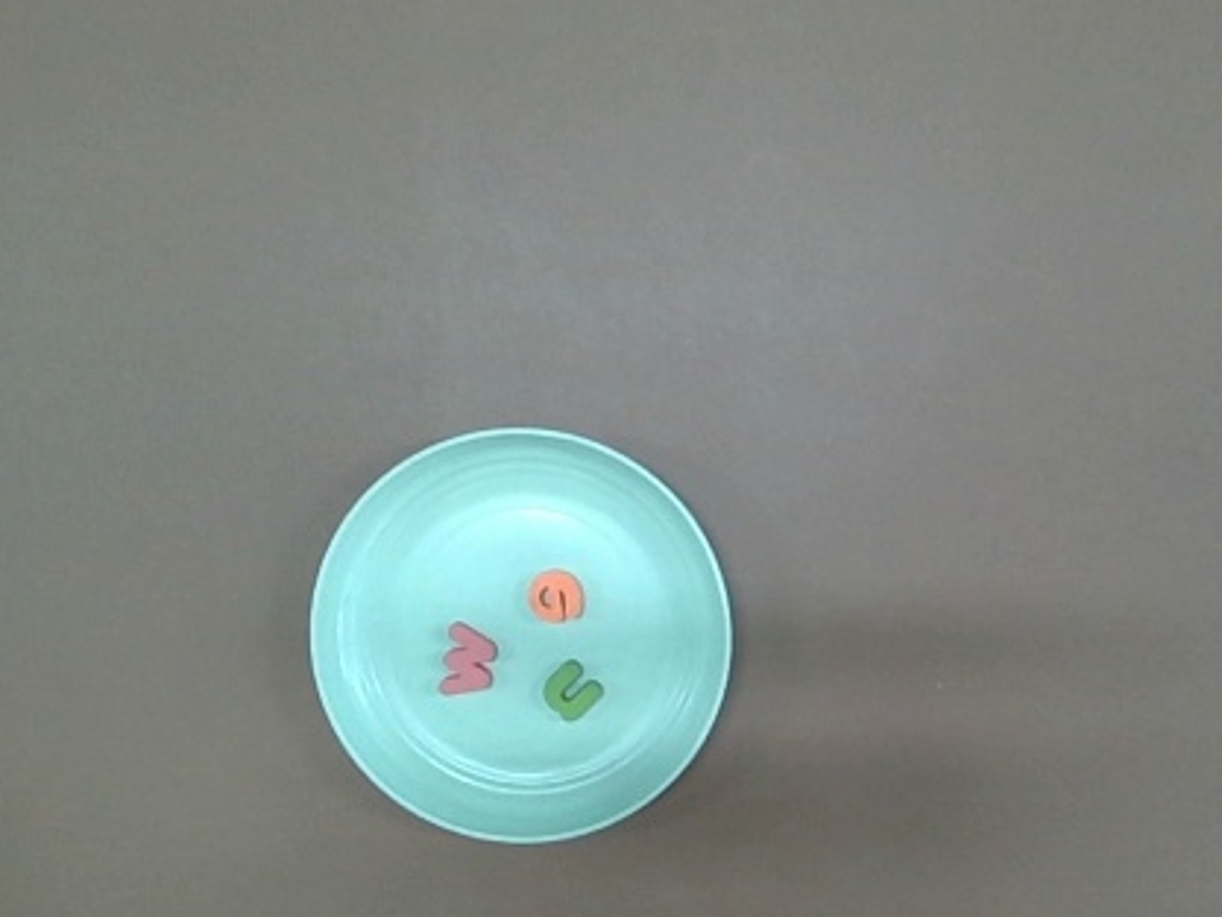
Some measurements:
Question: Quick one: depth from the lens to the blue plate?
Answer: 55.5 cm

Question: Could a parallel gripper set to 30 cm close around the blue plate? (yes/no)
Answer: Yes

